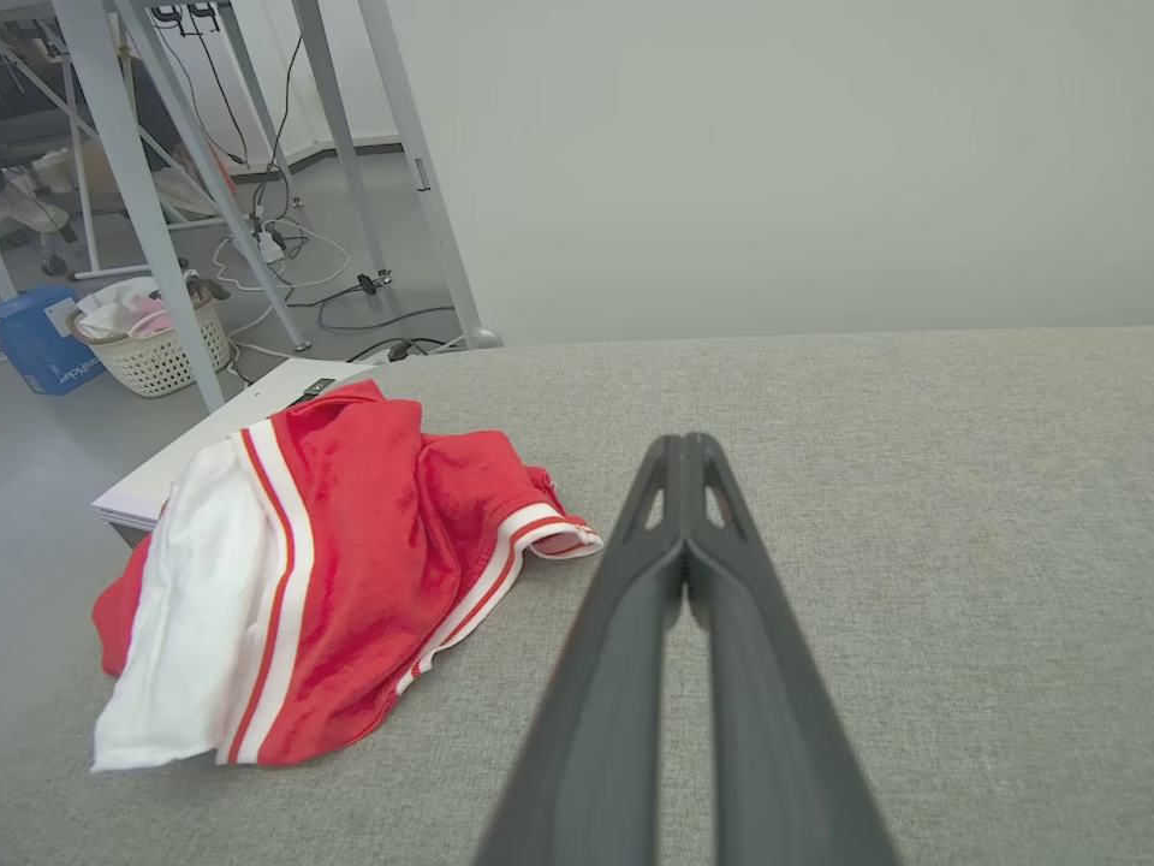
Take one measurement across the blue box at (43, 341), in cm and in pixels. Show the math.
True size ≈ 22.1 cm
Opposite edges: (21, 295), (69, 392)
Size in the image = √((69 − 21)² + (392 − 295)²) = 108 px
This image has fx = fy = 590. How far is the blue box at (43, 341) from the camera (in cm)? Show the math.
Depth = focal length × true size / size in the image = 590 × 22.1 / 108 = 120.7 cm
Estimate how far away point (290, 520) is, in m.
0.271
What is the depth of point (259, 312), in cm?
146.3
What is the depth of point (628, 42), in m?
0.541
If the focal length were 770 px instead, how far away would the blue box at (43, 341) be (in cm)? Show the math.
Depth = focal length × true size / size in the image = 770 × 22.1 / 108 = 157.6 cm
